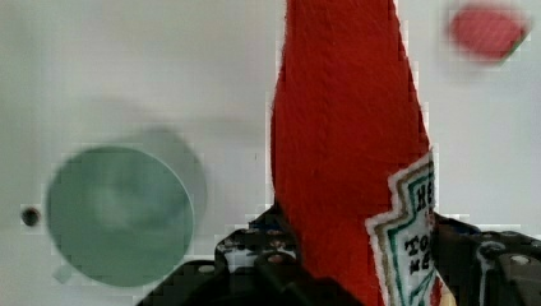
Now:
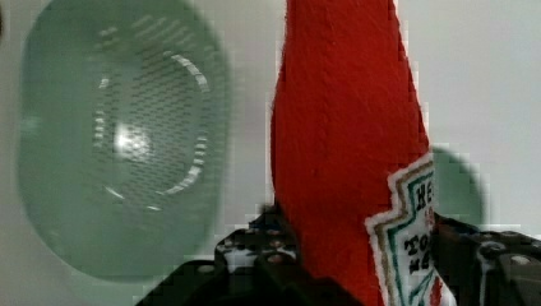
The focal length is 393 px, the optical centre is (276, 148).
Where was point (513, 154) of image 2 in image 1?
out of view
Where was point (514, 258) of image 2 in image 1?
on the gripper
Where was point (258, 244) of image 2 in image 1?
on the gripper
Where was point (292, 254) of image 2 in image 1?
on the gripper
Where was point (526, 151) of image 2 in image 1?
out of view
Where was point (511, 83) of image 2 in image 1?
out of view
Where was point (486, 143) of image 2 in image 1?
out of view
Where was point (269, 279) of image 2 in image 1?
on the gripper
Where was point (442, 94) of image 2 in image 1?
out of view
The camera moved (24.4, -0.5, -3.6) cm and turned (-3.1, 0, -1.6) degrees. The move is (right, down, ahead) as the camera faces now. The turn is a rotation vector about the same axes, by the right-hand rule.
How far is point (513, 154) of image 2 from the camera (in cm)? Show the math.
Match in image 1: out of view, so can't triangulate
Estimated depth ≈ 37.7 cm
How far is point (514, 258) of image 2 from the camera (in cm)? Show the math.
Match in image 1: it moves with the camera, so can't triangulate
Estimated depth ≈ 11.0 cm
